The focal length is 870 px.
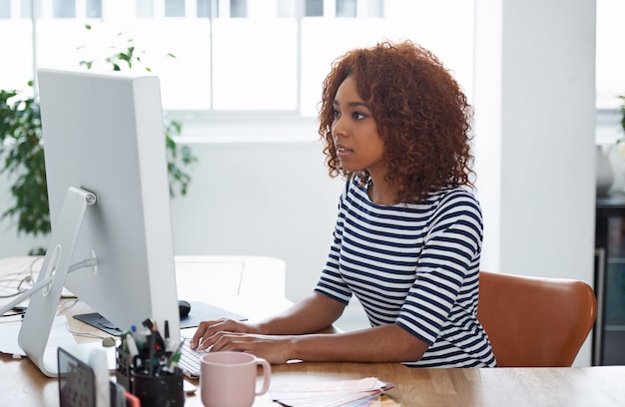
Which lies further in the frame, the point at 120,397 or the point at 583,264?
the point at 583,264

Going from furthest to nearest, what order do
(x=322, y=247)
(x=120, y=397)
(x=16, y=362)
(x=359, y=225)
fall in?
(x=322, y=247)
(x=359, y=225)
(x=16, y=362)
(x=120, y=397)

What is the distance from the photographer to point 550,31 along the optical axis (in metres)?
3.34

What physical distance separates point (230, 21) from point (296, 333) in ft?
9.09

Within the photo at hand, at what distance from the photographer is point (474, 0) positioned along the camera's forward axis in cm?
385

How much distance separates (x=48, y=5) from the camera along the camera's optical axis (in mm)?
4223

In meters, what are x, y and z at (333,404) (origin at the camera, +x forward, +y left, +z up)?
(1.27, -0.03, -0.29)

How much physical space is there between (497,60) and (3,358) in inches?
95.4

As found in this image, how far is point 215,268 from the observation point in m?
2.38

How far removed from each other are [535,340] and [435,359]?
25 cm

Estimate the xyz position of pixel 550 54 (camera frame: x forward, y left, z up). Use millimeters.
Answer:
(3355, -921, 578)

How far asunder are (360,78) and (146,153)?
2.22 ft

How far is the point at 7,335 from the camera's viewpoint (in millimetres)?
1666

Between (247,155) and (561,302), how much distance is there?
256cm

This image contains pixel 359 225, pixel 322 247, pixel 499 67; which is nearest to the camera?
pixel 359 225

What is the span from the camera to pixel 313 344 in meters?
1.51

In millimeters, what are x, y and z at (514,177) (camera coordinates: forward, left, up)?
(3436, -801, 105)

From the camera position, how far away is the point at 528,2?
3.34 meters

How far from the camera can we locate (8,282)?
216 cm

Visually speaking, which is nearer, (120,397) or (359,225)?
(120,397)

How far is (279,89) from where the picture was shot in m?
4.32

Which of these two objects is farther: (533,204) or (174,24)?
(174,24)

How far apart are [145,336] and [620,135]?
3.55 meters
